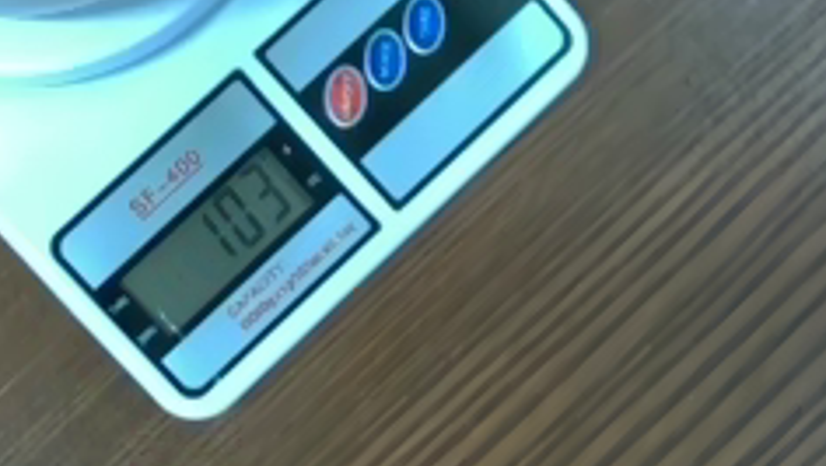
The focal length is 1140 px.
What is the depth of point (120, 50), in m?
0.280
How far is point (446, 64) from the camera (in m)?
0.299
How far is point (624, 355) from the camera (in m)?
0.313
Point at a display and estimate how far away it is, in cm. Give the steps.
Location: (253, 204)
Endpoints: (146, 308), (290, 174)
Apparent size = √((290 - 146)² + (308 - 174)²) = 197 px
True size ≈ 5.1 cm
Distance = focal length · true size / apparent size = 1140 · 5.1 / 197 = 29.5 cm
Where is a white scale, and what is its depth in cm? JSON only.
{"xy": [208, 141], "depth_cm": 29.3}
